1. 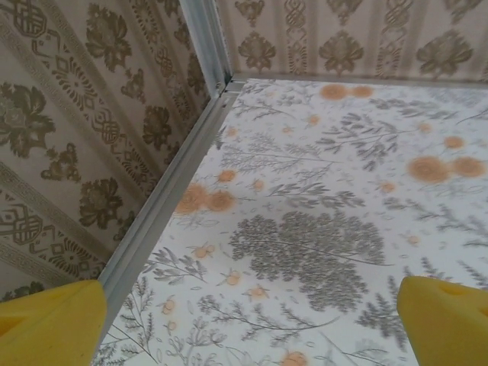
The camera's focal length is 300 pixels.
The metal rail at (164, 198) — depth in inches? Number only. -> 15.3
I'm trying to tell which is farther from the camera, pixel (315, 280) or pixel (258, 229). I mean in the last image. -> pixel (258, 229)
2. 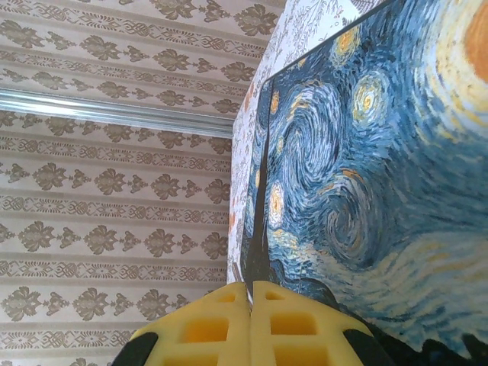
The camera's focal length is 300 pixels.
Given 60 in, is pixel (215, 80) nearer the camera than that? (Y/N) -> Y
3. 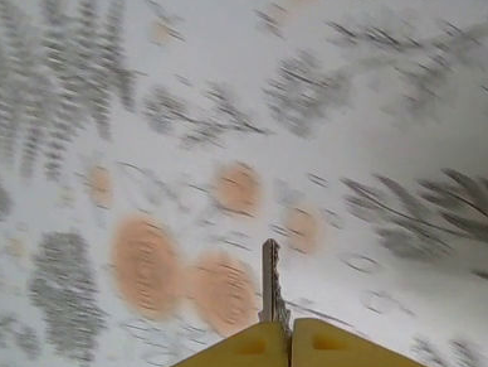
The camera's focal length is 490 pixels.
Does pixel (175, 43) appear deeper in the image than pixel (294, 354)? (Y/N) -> Y
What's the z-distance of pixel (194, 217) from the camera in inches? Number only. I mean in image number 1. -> 13.9
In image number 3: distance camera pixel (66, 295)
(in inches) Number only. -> 9.2
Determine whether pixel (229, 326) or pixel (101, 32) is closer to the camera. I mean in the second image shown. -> pixel (229, 326)
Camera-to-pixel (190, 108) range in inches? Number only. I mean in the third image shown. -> 6.9
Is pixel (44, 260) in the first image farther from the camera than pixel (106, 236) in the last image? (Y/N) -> Y
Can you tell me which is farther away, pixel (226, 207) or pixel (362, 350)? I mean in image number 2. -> pixel (226, 207)
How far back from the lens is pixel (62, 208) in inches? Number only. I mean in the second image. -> 27.5
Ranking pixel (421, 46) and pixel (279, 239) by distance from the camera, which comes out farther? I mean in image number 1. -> pixel (421, 46)
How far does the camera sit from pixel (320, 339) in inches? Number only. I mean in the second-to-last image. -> 2.4
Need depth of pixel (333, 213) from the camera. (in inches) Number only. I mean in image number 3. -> 5.6
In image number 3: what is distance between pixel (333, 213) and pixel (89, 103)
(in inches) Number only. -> 4.8
